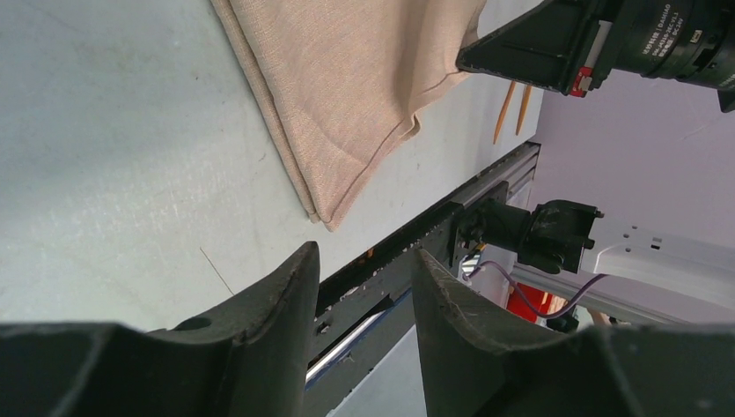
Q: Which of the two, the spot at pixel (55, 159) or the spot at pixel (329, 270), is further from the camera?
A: The spot at pixel (329, 270).
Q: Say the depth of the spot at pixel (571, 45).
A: Approximately 26.2 cm.
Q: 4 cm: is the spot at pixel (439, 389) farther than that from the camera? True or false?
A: True.
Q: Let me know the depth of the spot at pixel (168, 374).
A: Approximately 4.2 cm.
